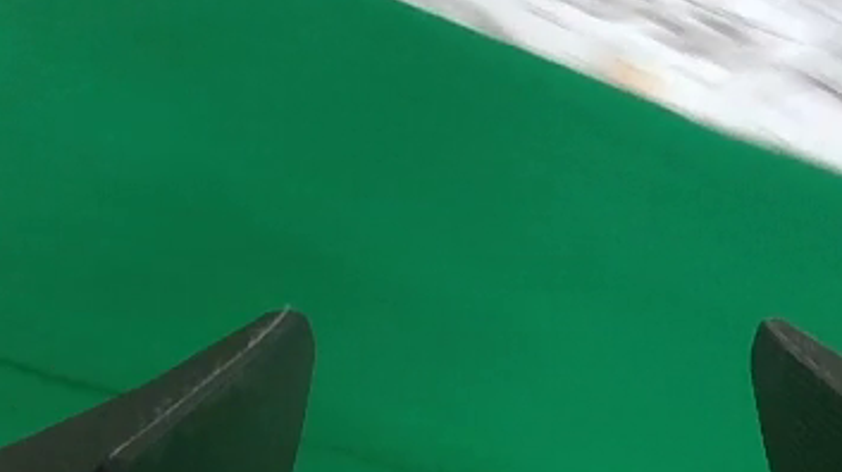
(1) How far into the scene is the green cloth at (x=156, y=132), counting from the camera in cm?
Solution: Roughly 25.8 centimetres
(2) What left-right shift would put the TCP in line with the green cloth in cm?
Solution: Left: 10.3 centimetres
